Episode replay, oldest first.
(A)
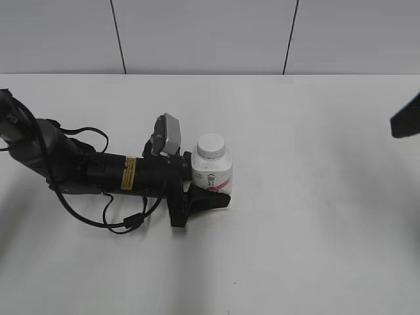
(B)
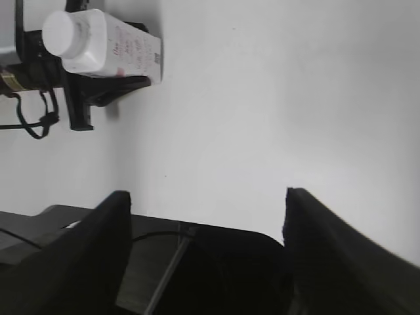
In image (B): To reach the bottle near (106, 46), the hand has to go left.
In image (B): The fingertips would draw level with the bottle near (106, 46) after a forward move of 8.6 inches.
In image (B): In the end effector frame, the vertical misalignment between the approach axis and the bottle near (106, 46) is 1.2 inches up.
